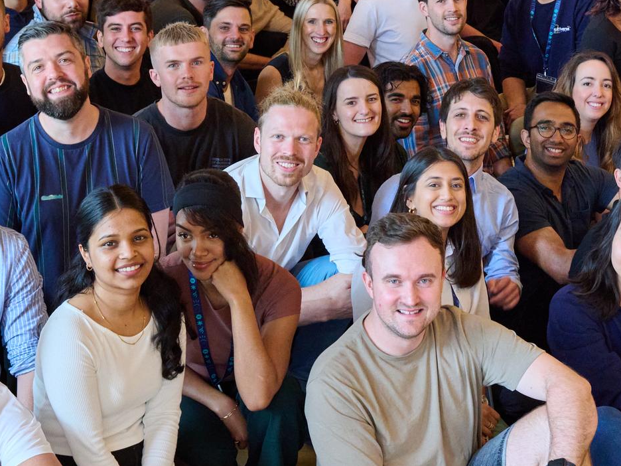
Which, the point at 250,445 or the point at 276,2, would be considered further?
the point at 276,2

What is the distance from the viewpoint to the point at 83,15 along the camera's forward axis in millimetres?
4639

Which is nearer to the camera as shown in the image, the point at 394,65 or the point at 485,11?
the point at 394,65

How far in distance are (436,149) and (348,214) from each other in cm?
34

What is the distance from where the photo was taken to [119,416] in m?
3.35

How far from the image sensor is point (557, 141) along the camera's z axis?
440 cm

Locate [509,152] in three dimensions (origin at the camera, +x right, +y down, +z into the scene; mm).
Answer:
(661, -266, 4971)

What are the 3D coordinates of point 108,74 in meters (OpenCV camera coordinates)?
(-0.59, -0.47, 4.49)

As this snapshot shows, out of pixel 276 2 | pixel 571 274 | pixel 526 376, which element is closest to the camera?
pixel 526 376

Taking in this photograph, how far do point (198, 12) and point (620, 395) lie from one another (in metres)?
2.20

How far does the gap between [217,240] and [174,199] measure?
17 centimetres

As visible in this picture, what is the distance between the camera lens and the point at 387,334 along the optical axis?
10.6 ft

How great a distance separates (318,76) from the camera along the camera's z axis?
5.01 meters

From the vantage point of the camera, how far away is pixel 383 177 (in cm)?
454

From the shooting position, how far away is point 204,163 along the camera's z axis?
4267mm

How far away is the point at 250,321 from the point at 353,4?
2.74m

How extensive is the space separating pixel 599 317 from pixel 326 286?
71 centimetres

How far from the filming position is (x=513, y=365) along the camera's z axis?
329 centimetres

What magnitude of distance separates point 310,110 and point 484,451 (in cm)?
108

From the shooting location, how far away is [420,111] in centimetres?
479

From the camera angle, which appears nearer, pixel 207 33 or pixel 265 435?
pixel 265 435

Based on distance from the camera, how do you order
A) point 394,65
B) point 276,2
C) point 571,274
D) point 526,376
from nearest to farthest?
point 526,376 < point 571,274 < point 394,65 < point 276,2

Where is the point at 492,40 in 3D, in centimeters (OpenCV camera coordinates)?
(73, -78, 603)
